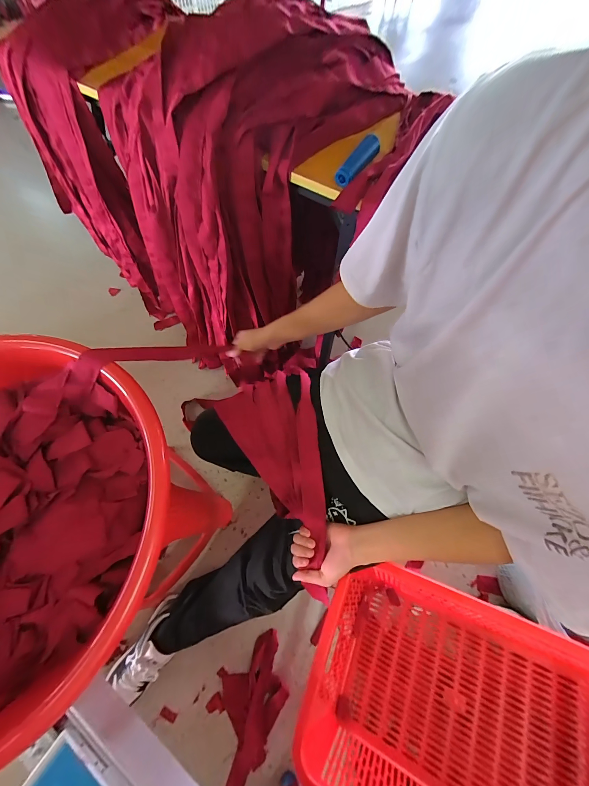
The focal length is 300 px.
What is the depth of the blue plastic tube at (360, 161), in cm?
55.6
